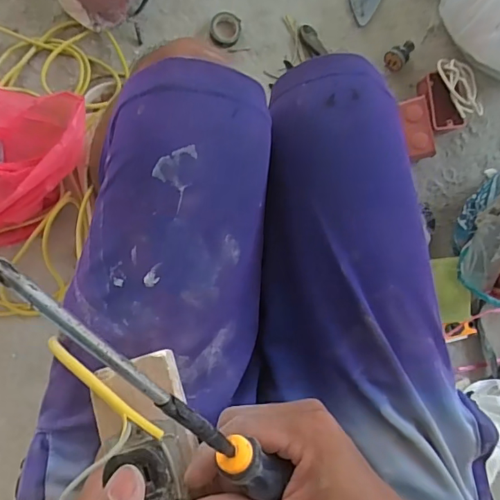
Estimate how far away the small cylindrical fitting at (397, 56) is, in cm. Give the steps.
Edges: (386, 68), (412, 41)
True span ~ 6.6 cm
Apparent span = sqrt((412 - 386)**2 + (68 - 41)**2) = 37 px
Focal length ~ 460 px
Distance = focal length * true span / apparent span = 460 * 6.6 / 37 = 82.1 cm
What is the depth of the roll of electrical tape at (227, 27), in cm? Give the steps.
Edges: (225, 11), (225, 48)
True span ~ 6.3 cm
Apparent span = 48 - 11 = 37 px
Distance = focal length * true span / apparent span = 460 * 6.3 / 37 = 78.3 cm
